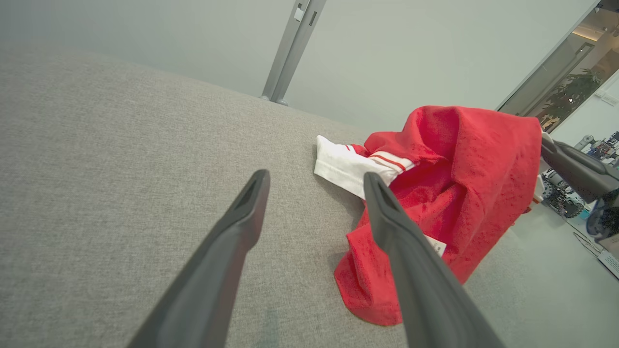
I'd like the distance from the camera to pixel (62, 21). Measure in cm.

37.9

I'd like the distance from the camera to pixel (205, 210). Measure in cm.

17.3

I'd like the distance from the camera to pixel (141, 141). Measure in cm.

19.0

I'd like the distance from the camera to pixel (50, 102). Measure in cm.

17.3

